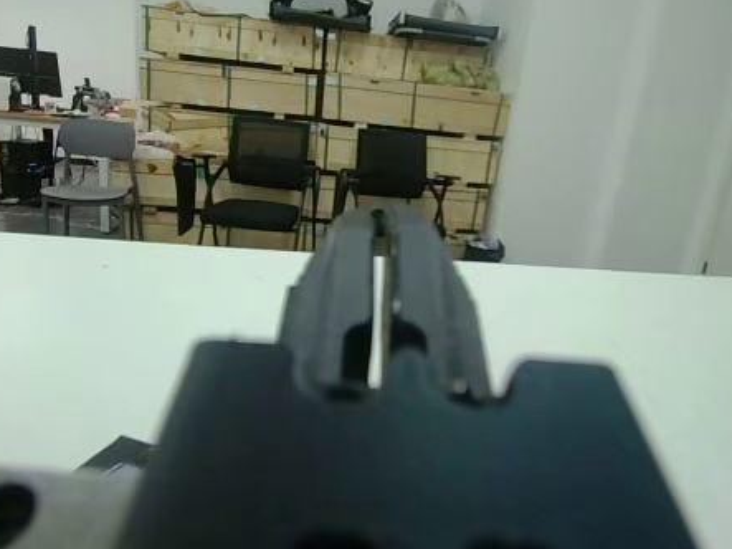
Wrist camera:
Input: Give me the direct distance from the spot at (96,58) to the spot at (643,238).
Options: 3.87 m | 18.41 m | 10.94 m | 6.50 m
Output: 3.87 m
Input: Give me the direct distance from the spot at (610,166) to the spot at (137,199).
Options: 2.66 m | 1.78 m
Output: 2.66 m
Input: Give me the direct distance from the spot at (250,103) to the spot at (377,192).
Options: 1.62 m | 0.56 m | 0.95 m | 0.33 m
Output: 0.95 m
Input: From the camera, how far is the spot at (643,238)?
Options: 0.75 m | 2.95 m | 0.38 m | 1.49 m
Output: 2.95 m
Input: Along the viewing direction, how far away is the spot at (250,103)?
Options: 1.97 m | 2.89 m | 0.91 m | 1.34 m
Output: 2.89 m
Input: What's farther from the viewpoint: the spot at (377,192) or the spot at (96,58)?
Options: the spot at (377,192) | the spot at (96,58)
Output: the spot at (96,58)
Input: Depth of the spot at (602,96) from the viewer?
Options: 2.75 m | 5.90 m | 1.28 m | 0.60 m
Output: 2.75 m
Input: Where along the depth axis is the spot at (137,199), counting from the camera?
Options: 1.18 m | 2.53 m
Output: 2.53 m
